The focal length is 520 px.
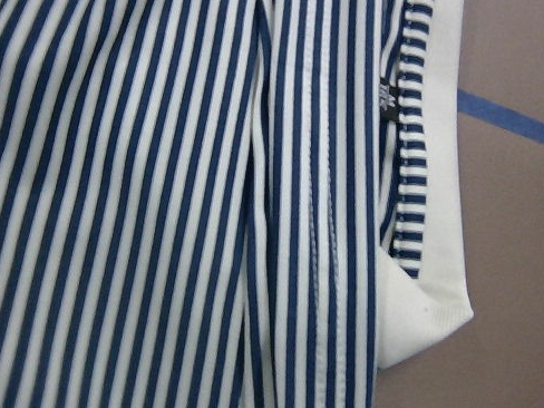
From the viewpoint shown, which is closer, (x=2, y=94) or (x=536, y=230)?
(x=2, y=94)

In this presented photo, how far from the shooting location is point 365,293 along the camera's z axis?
164 millimetres

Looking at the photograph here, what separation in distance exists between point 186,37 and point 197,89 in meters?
0.02

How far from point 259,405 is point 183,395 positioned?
0.075ft

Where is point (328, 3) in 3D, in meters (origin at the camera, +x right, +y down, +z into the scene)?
(0.020, -0.072, 0.183)

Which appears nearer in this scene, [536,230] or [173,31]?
[173,31]

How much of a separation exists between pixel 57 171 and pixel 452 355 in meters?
0.15

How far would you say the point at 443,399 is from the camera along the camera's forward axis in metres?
0.18

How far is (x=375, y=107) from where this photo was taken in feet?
0.59

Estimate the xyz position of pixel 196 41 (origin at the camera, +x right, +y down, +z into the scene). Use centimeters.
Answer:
(-2.5, -5.4, 17.1)

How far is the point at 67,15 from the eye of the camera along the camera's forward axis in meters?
0.16

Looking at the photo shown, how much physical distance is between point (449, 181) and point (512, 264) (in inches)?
1.78

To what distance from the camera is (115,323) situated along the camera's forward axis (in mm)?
149

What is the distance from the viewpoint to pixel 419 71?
0.19 meters

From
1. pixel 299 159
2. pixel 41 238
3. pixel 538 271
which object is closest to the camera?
pixel 41 238

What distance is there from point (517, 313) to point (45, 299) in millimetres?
167

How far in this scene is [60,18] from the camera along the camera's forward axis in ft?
0.52

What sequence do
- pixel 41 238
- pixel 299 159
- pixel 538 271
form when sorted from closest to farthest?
pixel 41 238 → pixel 299 159 → pixel 538 271

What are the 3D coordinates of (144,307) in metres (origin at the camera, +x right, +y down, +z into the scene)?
(-0.037, 0.030, 0.151)

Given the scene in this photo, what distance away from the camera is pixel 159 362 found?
150mm

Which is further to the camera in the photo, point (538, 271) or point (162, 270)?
point (538, 271)

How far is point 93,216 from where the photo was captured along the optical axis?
0.15 metres

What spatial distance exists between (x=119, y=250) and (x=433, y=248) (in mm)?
106
